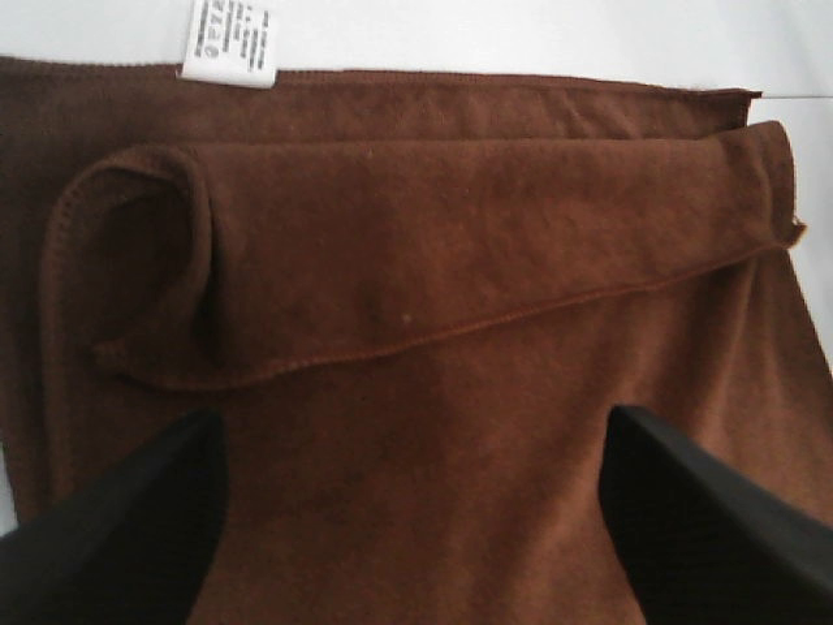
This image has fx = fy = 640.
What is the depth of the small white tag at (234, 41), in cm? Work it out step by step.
Actual span ≈ 2.4 cm
Opposite edges: (188, 36), (273, 46)
Span in the image = √((273 − 188)² + (46 − 36)²) = 86 px
Depth = focal length × actual span ÷ span in the image = 640 × 2.4 ÷ 86 = 17.9 cm
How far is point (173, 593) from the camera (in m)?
0.097
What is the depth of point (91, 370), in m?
0.161
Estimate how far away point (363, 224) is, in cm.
20.6
